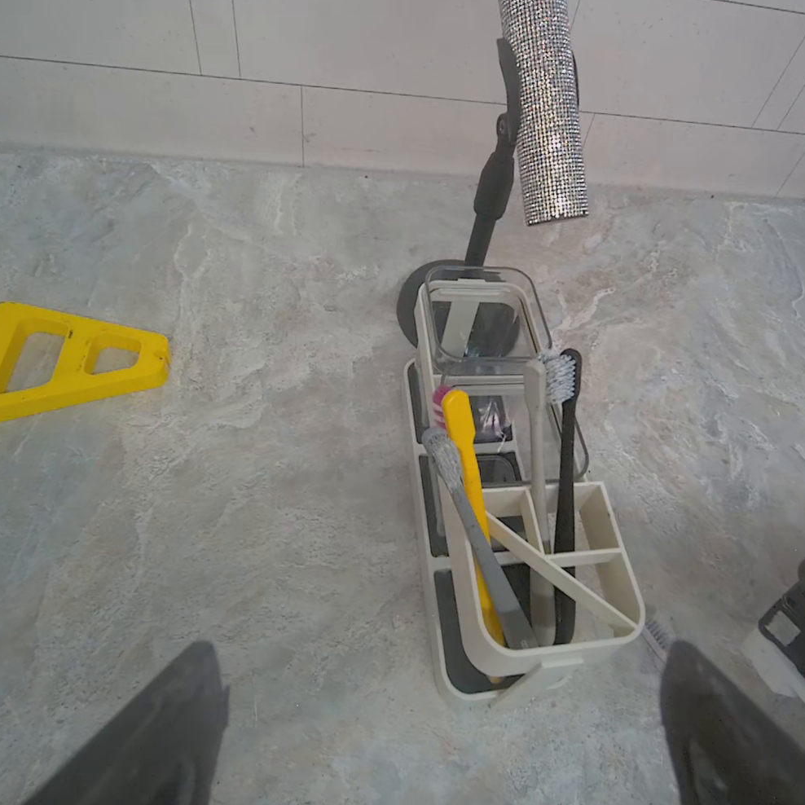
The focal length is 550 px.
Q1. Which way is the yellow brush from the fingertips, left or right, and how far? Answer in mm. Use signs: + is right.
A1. 7

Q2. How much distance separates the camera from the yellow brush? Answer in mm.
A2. 275

